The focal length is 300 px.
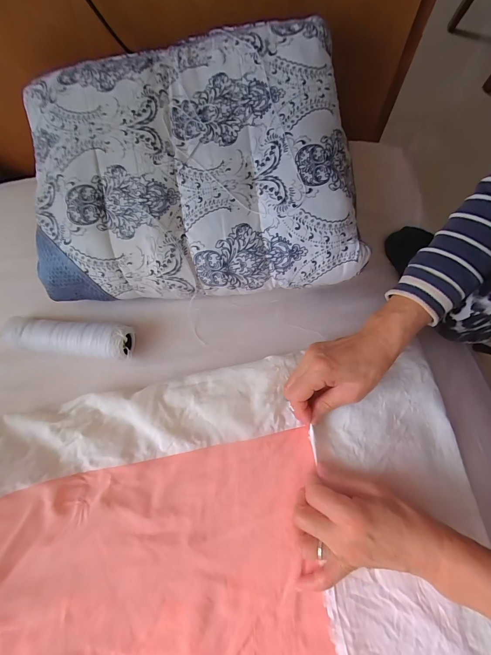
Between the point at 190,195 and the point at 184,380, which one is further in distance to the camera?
the point at 184,380

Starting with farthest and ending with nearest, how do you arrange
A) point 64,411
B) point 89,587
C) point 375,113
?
point 375,113, point 64,411, point 89,587

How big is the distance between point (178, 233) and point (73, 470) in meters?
0.266

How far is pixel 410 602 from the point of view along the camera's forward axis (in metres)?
0.270

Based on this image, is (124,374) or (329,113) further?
(124,374)

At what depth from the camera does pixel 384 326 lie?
28.7cm

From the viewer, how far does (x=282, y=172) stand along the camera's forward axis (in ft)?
0.921

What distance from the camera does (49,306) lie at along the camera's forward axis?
37.6 cm

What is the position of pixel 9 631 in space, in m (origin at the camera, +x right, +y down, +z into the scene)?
(-0.211, 0.272, 0.267)

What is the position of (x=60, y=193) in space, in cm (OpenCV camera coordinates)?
(-18.5, -13.4, 29.9)

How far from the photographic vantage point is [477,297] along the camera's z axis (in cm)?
27.8

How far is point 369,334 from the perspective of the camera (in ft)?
0.965

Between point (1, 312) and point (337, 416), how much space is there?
16.81 inches

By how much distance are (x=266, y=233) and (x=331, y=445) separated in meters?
0.223

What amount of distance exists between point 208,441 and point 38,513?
178mm

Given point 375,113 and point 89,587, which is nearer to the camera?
point 89,587

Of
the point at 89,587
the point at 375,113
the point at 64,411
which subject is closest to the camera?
the point at 89,587

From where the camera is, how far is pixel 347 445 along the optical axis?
308 millimetres

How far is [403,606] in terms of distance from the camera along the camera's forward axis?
0.269m

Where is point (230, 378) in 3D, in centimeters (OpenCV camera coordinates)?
(-1.7, 5.7, 33.5)

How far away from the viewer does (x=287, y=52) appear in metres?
0.289

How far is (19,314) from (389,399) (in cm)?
45.3

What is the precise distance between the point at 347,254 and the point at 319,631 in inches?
13.72
